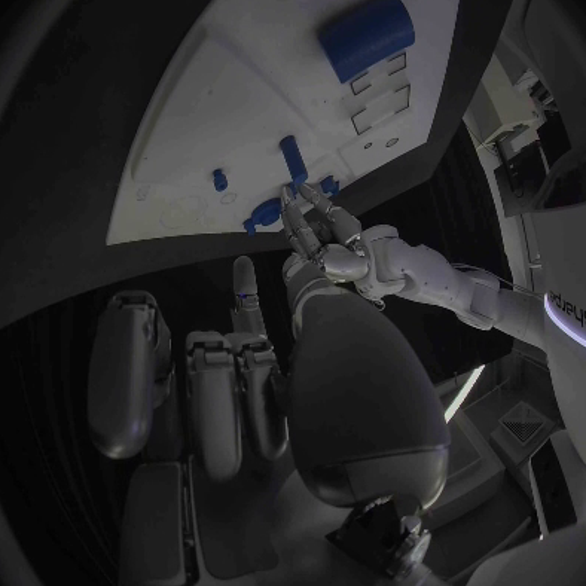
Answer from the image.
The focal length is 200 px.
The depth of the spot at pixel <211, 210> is twenty-six centimetres.
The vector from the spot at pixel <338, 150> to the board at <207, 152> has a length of nineteen centimetres.
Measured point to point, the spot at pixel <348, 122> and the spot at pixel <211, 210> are twenty centimetres apart.
